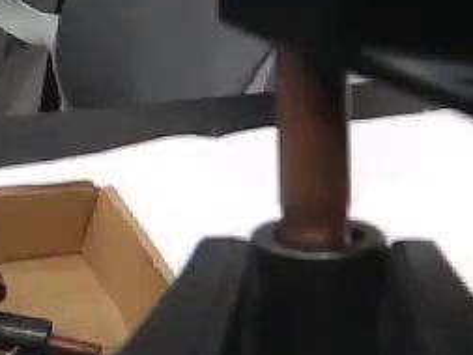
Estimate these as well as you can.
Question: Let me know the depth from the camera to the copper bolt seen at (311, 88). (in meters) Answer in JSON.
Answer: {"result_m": 0.110}

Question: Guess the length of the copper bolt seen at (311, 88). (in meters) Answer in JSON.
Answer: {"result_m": 0.023}

